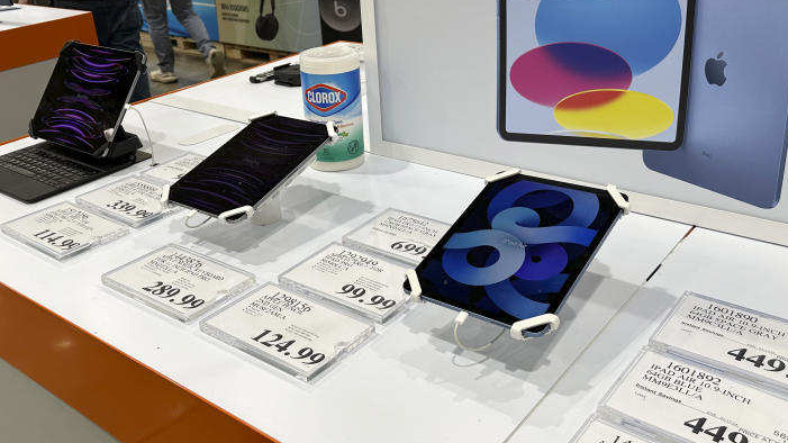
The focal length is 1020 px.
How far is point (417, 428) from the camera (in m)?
0.834
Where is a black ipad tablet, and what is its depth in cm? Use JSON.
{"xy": [518, 249], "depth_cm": 92.4}
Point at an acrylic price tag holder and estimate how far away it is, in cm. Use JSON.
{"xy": [721, 418], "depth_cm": 81.4}
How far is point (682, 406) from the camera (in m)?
0.826
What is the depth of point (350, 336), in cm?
90.6
